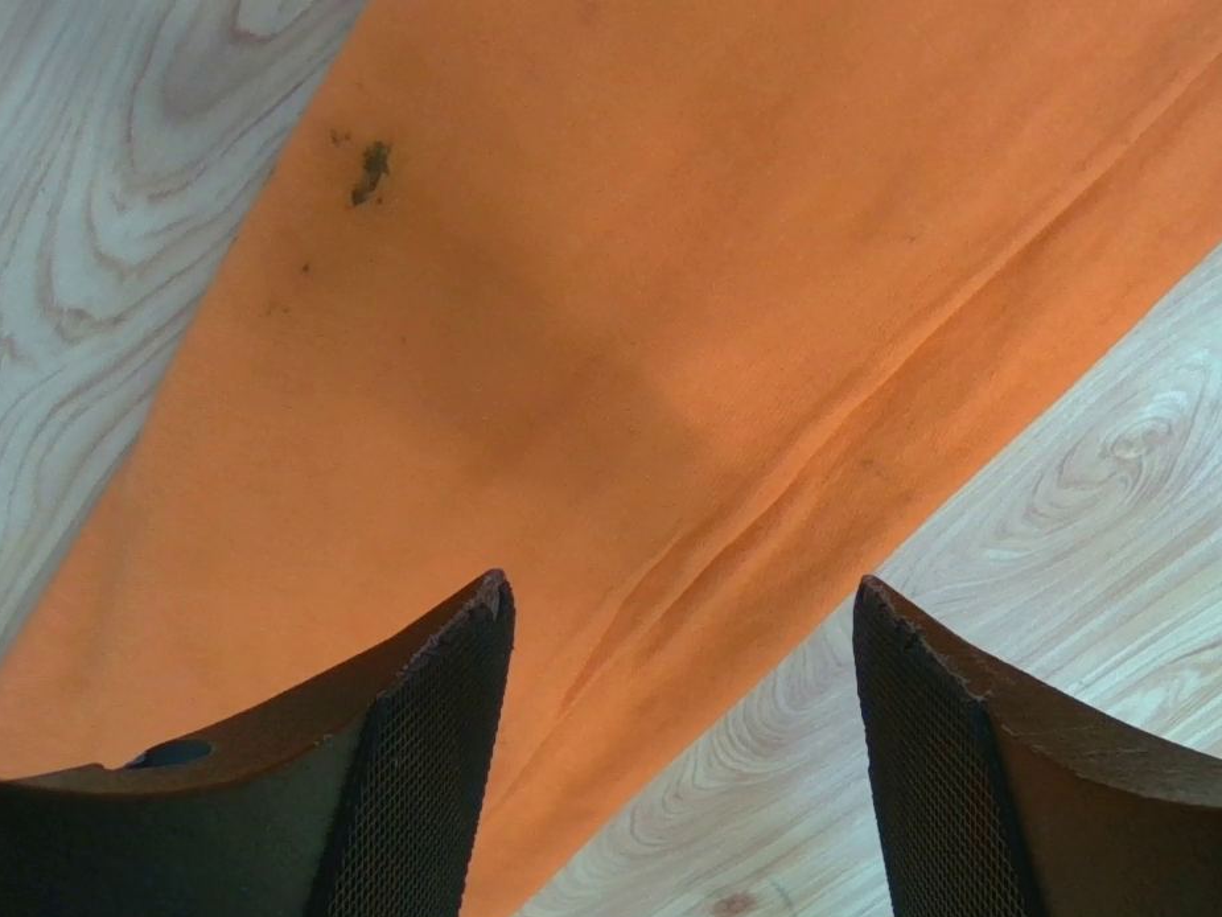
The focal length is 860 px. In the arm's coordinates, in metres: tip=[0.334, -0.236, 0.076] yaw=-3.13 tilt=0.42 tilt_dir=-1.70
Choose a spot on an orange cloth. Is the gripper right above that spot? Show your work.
Orange cloth: pixel (757, 239)
Where the gripper would land: (667, 454)
Offset right in the picture ≈ 0.019 m
Offset up in the picture ≈ 0.049 m
Picture right, in the arm's axes = (cos(yaw), sin(yaw)) = (cos(-3.13), sin(-3.13)) = (-1.000, -0.012)
Picture up, in the arm's axes = (-sin(yaw), cos(yaw)) = (0.012, -1.000)
Move = offset right × picture right + offset up × picture up = 0.019 × (-1.000, -0.012) + 0.049 × (0.012, -1.000) = (-0.018, -0.049) m
Target = tip + move = (0.334, -0.236) + (-0.018, -0.049) = (0.316, -0.285) m
Distance to move = √((-0.018)² + (-0.049)²) = 0.052 m
Lined up (within 0.02 m)? 0.052 ≥ 0.02, so no
